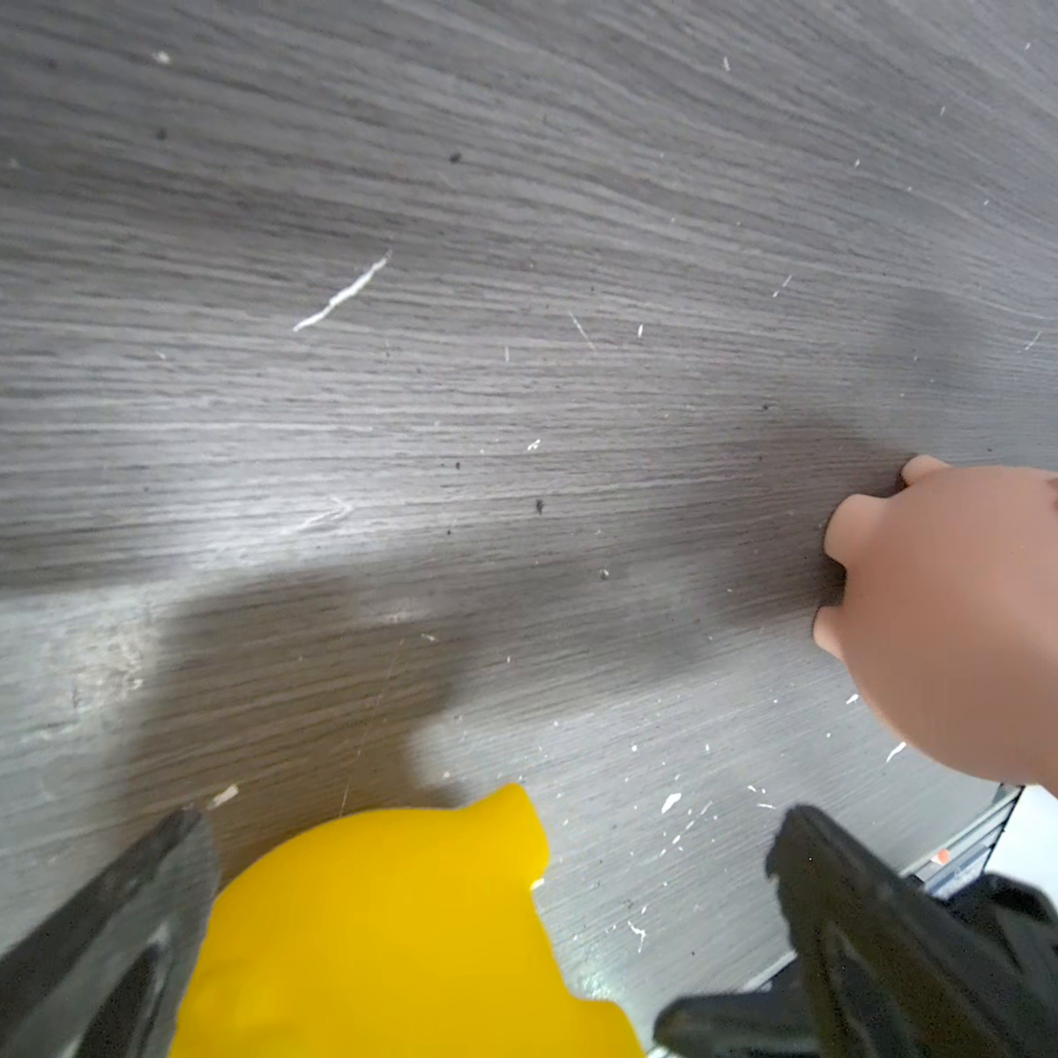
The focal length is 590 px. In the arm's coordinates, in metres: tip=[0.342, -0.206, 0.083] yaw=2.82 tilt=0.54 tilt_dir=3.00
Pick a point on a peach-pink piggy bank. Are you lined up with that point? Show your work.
Peach-pink piggy bank: at (1010, 629)
Spot straight below the gripper: (348, 637)
Error right in the picture ≈ 0.198 m
Error up in the picture ≈ -0.026 m
Picture right, in the arm's axes = (cos(yaw), sin(yaw)) = (cos(2.82), sin(2.82)) = (-0.949, 0.316)
Picture up, in the arm's axes = (-sin(yaw), cos(yaw)) = (-0.316, -0.949)
Move = error right × picture right + error up × picture up = 0.198 × (-0.949, 0.316) + (-0.026) × (-0.316, -0.949) = (-0.180, 0.087) m
Target = tip + move = (0.342, -0.206) + (-0.180, 0.087) = (0.162, -0.119) m
Length of the move = √((-0.180)² + 0.087²) = 0.200 m
Lined up (within 0.02 m)? 0.200 ≥ 0.02, so no
